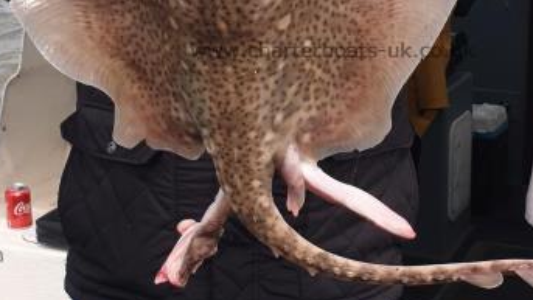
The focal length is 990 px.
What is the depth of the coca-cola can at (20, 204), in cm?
481.6
